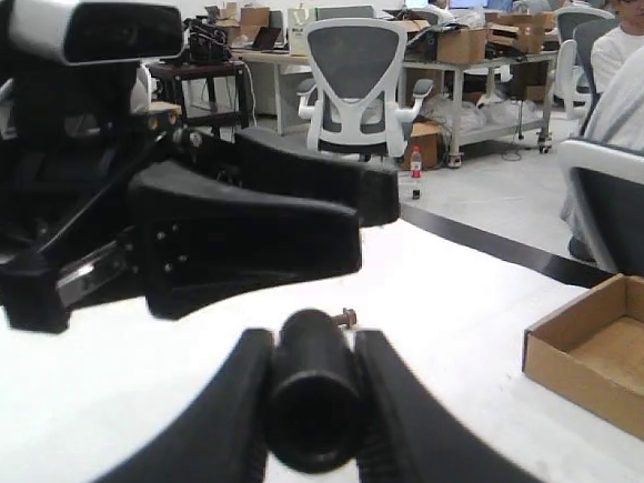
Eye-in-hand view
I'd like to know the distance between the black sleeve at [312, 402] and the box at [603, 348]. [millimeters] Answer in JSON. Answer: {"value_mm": 456}
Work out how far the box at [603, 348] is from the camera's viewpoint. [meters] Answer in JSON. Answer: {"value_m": 0.475}
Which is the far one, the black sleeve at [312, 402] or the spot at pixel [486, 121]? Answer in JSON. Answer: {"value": "spot at pixel [486, 121]"}
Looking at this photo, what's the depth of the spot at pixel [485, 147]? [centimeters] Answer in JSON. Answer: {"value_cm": 403.8}
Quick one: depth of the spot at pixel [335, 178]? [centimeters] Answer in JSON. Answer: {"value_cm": 22.8}
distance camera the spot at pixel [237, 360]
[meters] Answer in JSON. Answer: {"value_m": 0.099}
